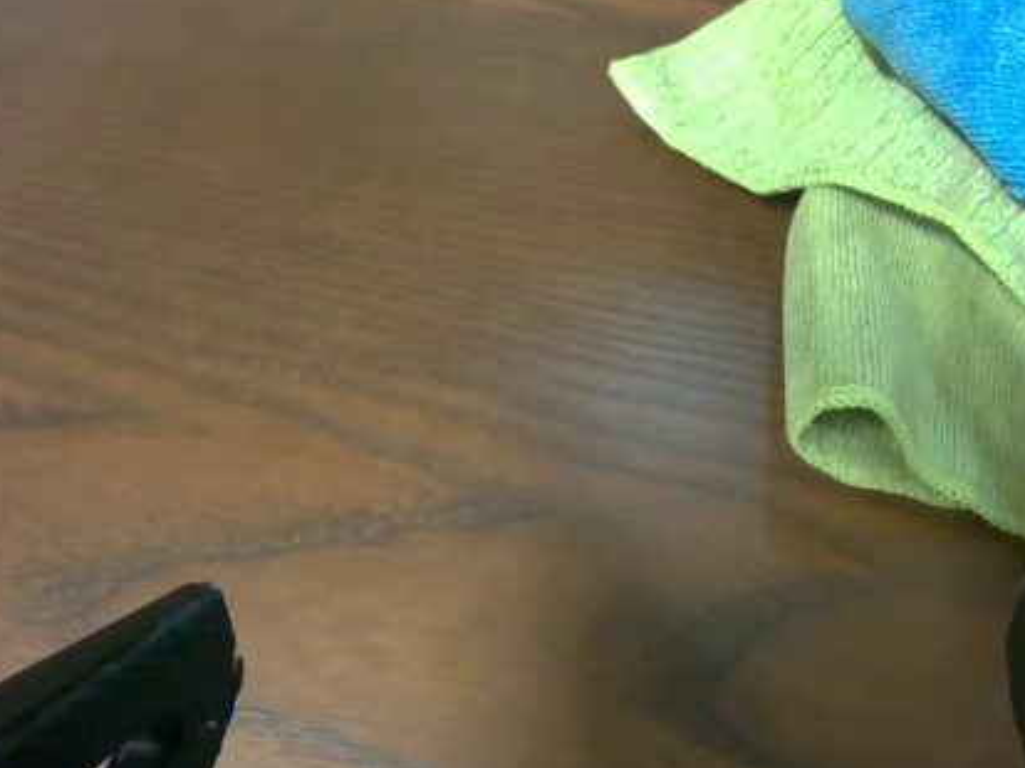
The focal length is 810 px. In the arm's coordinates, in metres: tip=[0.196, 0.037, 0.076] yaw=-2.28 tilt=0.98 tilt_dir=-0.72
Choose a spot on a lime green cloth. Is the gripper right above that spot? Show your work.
Lime green cloth: pixel (989, 405)
Where the gripper would land: (597, 735)
Gap right in the picture ≈ 0.093 m
Gap up in the picture ≈ 0.071 m
Picture right, in the arm's axes = (cos(yaw), sin(yaw)) = (cos(-2.28), sin(-2.28)) = (-0.651, -0.759)
Picture up, in the arm's axes = (-sin(yaw), cos(yaw)) = (0.759, -0.651)
Move = gap right × picture right + gap up × picture up = 0.093 × (-0.651, -0.759) + 0.071 × (0.759, -0.651) = (-0.007, -0.117) m
Target = tip + move = (0.196, 0.037) + (-0.007, -0.117) = (0.189, -0.080) m
Distance to move = √((-0.007)² + (-0.117)²) = 0.117 m
Lined up (within 0.02 m)? 0.117 ≥ 0.02, so no
